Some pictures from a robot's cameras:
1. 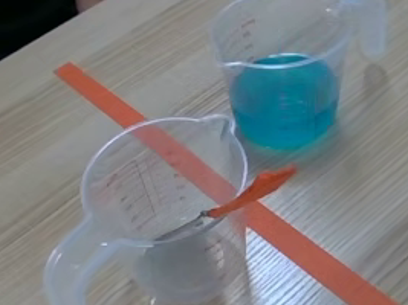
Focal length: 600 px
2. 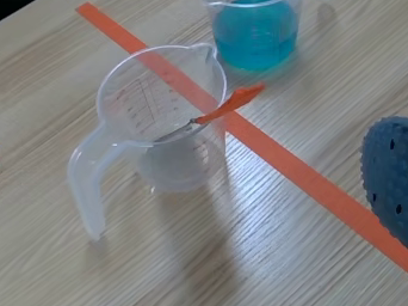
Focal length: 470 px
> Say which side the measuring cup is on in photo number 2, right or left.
left
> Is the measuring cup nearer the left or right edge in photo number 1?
left
